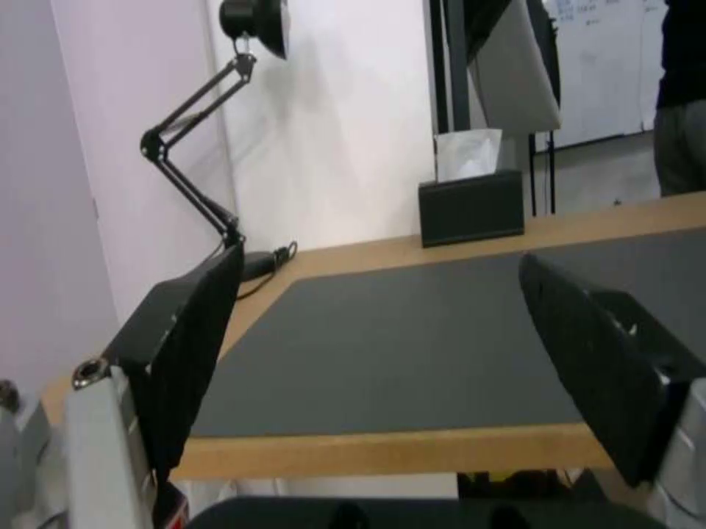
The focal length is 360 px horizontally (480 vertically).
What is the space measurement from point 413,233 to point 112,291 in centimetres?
85.7

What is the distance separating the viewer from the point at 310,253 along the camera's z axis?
880 mm

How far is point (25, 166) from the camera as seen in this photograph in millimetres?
813

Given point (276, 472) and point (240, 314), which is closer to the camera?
point (276, 472)

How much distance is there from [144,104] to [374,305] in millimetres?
791

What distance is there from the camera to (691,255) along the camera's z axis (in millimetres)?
445

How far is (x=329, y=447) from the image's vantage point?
0.279 m

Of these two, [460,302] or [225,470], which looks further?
[460,302]

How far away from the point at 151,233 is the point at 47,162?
256 millimetres

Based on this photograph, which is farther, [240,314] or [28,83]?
[28,83]

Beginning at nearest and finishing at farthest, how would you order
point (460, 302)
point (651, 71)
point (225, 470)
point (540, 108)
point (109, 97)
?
point (225, 470) → point (460, 302) → point (109, 97) → point (540, 108) → point (651, 71)

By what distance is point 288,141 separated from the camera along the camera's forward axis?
90.3 centimetres

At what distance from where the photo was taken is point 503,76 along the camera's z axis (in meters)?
1.843

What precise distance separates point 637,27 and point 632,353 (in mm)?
3243

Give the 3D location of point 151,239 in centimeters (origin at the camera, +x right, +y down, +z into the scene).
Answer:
(-54.9, -5.6, 97.1)

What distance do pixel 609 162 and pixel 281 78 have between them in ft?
9.119

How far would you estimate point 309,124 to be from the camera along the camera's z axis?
0.889m

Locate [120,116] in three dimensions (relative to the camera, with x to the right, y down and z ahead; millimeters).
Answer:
(-608, -297, 932)

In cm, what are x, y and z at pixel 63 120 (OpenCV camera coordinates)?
(-74.9, -28.4, 91.7)

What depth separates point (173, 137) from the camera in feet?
2.507

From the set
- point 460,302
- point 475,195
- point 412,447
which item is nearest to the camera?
point 412,447

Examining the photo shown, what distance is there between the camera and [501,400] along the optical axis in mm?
278

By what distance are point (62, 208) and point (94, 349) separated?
284 millimetres
